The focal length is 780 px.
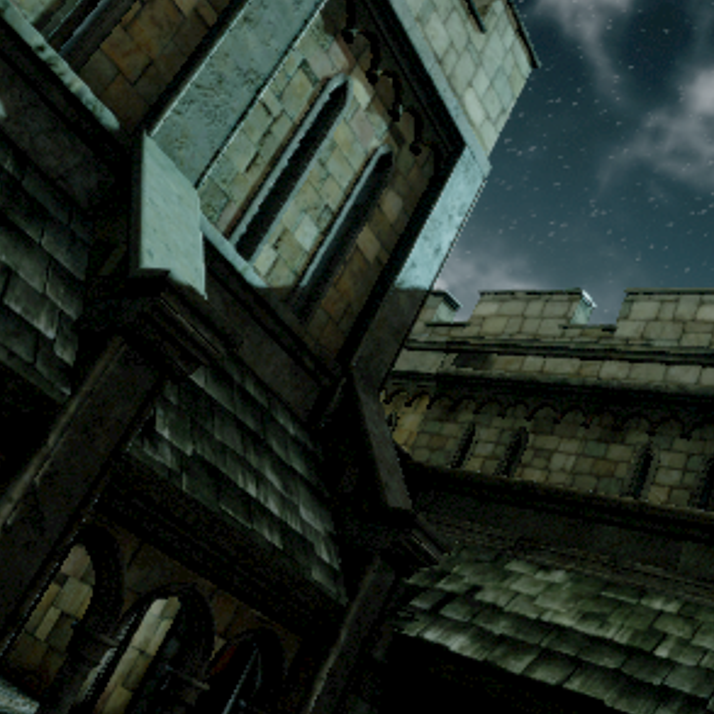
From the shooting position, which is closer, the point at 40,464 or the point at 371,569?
the point at 40,464

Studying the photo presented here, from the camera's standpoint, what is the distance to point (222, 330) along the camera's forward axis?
5.01 meters

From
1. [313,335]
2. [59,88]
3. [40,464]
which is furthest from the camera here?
[313,335]

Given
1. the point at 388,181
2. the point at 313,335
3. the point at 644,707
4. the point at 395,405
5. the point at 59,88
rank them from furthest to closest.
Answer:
the point at 395,405, the point at 388,181, the point at 313,335, the point at 59,88, the point at 644,707

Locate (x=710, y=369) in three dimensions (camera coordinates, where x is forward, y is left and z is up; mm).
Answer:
(11907, -5424, -207)

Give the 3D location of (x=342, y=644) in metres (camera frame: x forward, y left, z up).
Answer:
(6.56, 0.13, -2.48)

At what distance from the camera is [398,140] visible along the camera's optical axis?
364 inches

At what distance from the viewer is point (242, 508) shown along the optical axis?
5.90 metres

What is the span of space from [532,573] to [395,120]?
5.25 metres

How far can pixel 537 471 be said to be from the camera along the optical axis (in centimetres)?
1268

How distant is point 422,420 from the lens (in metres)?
14.7

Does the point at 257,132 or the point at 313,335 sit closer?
the point at 257,132

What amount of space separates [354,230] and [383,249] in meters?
0.57

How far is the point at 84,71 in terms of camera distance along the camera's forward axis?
6.30 meters

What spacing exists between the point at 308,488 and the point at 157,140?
3.30 m

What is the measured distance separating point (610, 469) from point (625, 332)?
2.52 m

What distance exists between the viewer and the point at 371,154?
350 inches

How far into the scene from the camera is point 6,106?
229 inches

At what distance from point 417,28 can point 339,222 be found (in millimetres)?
2449

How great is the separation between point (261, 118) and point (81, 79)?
187 centimetres

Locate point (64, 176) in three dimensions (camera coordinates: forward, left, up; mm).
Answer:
(6170, 2258, 1378)

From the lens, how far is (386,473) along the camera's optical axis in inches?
293

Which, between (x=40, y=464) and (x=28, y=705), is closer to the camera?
(x=40, y=464)
